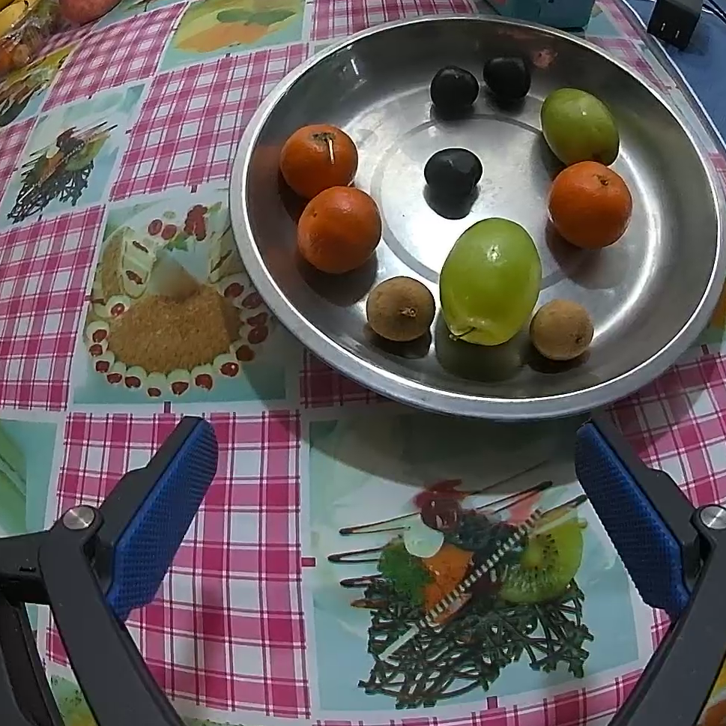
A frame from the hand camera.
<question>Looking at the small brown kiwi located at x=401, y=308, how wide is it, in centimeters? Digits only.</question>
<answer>2.6</answer>
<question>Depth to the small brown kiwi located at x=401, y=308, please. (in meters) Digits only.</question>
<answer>0.172</answer>
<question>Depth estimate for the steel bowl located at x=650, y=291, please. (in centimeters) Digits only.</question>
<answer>18.6</answer>
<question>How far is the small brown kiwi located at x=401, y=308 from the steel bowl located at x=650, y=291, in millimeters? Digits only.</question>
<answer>116</answer>
